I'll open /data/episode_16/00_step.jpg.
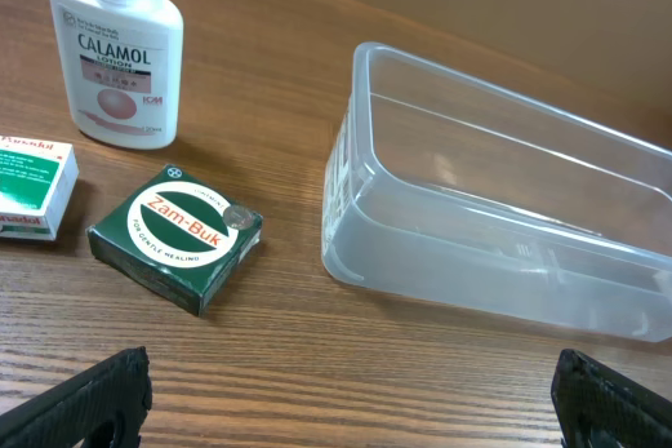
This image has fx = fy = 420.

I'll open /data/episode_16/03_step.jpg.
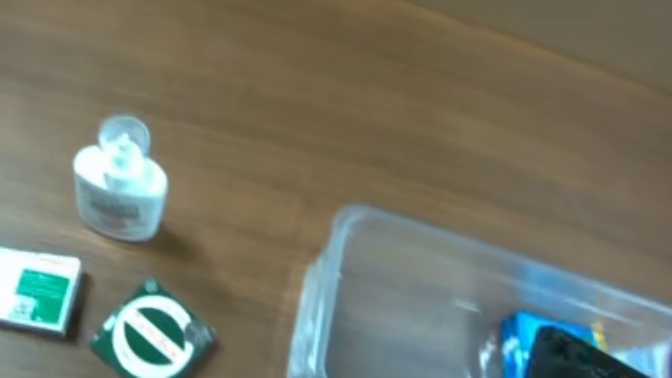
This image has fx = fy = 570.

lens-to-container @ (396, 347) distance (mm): 456
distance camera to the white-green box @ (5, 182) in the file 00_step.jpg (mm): 198
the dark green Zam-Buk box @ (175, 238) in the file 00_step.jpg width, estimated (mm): 65
